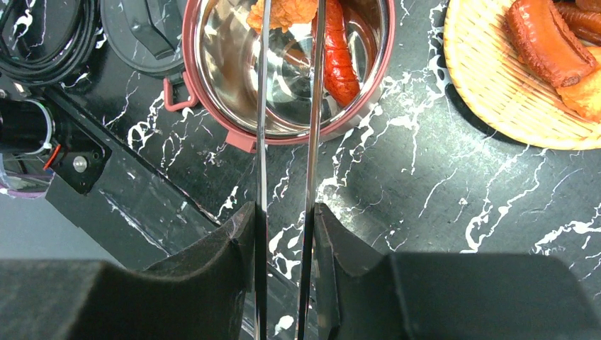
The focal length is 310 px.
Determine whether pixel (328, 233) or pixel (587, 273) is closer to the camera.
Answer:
pixel (328, 233)
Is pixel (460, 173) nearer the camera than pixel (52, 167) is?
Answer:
Yes
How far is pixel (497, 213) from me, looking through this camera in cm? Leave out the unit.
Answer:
25.9
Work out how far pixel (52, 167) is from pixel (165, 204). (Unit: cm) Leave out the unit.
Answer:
16.6
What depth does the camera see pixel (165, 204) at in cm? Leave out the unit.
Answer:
34.7
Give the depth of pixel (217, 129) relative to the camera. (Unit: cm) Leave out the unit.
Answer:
32.1
